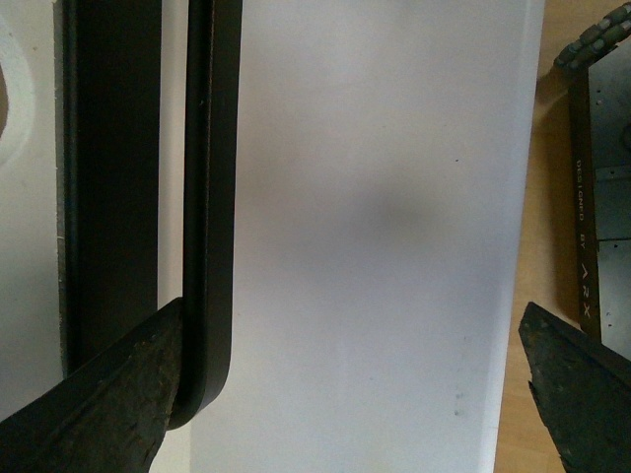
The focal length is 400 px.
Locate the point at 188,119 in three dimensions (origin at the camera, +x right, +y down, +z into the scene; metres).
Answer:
(-0.026, -0.025, 0.081)

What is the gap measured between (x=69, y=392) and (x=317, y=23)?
253 millimetres

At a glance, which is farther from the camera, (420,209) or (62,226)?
(420,209)

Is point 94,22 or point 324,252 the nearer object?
point 94,22

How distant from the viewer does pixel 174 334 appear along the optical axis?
84 mm

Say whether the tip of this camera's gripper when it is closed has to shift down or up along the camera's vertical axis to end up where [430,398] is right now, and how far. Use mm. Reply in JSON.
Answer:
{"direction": "down", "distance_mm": 80}

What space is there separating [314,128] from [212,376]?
19.7 cm

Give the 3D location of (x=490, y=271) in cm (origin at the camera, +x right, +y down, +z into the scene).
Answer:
(10.2, 1.7, 22.9)

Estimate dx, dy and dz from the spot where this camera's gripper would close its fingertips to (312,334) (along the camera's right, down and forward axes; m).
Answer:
(-0.012, 0.045, 0.168)

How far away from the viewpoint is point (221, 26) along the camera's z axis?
0.276 ft

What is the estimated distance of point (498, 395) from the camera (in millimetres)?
232

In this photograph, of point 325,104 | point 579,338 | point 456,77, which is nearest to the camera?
point 579,338

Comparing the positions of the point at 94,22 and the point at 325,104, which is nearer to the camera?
the point at 94,22

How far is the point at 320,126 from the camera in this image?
10.09 inches

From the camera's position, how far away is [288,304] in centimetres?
27.4

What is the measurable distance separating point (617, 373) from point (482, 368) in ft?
0.577

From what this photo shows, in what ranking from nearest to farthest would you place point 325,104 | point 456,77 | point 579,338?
point 579,338
point 456,77
point 325,104

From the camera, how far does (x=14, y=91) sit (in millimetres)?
88

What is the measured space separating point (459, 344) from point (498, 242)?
0.214 ft

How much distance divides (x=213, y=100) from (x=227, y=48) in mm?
14

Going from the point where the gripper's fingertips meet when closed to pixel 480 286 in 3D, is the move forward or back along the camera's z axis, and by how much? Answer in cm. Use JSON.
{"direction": "forward", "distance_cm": 13.0}

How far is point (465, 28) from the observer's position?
0.225 meters

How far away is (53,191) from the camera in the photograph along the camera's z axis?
91 millimetres

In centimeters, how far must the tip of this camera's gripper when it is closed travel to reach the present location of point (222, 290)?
3.4

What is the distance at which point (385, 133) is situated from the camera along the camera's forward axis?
24.3 centimetres

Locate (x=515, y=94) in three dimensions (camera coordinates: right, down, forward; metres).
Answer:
(0.112, -0.083, 0.219)

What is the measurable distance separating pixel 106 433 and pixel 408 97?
228mm
